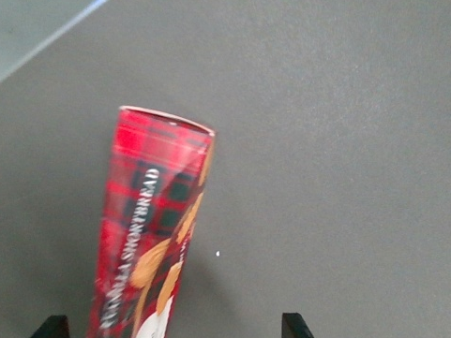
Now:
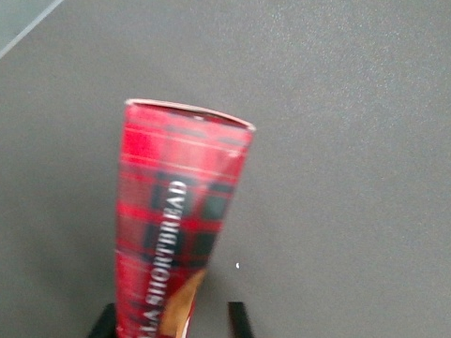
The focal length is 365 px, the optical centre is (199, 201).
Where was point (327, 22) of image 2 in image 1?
[300, 53]
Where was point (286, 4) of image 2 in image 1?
[267, 36]
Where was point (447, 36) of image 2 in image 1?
[395, 71]
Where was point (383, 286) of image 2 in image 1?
[339, 275]
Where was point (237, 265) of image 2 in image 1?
[218, 253]
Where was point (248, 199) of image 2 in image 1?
[229, 197]
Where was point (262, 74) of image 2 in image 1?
[245, 92]
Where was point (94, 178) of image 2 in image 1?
[97, 173]
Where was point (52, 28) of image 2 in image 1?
[68, 43]
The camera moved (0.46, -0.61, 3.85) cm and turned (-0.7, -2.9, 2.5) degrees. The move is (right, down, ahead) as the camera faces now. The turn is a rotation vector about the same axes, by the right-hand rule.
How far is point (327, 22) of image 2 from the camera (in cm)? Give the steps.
Same point in image 1: (300, 53)
Lens distortion: small
Without the rotation = (300, 53) rotated by (0.7, 2.9, -2.5) degrees = (314, 41)
Shift in y = 41 − 22 = 19 px
Pixels from centre = 41 − 201 = -160 px
Depth = (focal length × move down − pixels from centre × move ahead) ÷ shift = (365 × (-0.61) − (-160) × 3.85) ÷ 19 = (-222.65 − (-616)) ÷ 19 = 393.35 ÷ 19 = 20.7 cm
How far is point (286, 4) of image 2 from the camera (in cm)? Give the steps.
Same point in image 1: (267, 36)
Lens distortion: small
Without the rotation = (267, 36) rotated by (0.7, 2.9, -2.5) degrees = (279, 26)
Shift in y = 26 − 4 = 22 px
Pixels from centre = 26 − 201 = -175 px
Depth = (focal length × move down − pixels from centre × move ahead) ÷ shift = (365 × (-0.61) − (-175) × 3.85) ÷ 22 = (-222.65 − (-673.75)) ÷ 22 = 451.1 ÷ 22 = 20.5 cm
